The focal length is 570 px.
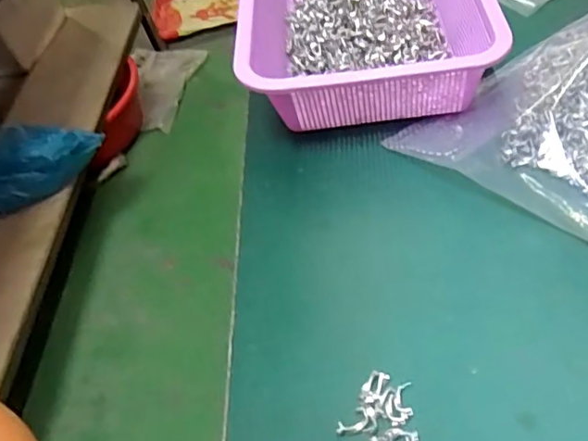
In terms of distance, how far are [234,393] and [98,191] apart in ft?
4.066

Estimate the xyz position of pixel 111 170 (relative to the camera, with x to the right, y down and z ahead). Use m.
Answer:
(-0.461, -0.131, 1.552)

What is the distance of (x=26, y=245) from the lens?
1.219 metres

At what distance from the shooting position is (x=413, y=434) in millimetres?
332

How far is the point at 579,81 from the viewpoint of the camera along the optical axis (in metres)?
0.448

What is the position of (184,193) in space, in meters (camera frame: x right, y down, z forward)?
(-0.268, -0.071, 1.496)

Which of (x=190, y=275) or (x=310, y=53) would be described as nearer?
(x=310, y=53)

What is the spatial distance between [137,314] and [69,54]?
28.11 inches

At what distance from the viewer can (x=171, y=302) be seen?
1.302 metres

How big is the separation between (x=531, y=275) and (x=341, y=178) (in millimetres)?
172

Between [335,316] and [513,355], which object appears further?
[335,316]

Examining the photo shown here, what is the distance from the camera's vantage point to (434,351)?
0.362 metres

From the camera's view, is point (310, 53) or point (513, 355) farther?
point (310, 53)

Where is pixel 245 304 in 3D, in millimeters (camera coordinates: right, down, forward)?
(-32, 58, 415)

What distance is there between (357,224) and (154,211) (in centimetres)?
110.9

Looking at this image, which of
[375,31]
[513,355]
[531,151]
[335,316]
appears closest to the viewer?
[513,355]

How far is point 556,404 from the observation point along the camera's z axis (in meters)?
0.328

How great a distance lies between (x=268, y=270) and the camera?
430mm

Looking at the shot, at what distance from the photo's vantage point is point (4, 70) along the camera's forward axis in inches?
59.66

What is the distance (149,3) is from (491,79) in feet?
5.531

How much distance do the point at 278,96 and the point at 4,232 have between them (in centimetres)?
96.5

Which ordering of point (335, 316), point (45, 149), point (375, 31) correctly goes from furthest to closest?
1. point (45, 149)
2. point (375, 31)
3. point (335, 316)

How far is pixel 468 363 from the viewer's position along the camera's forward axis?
35.4cm
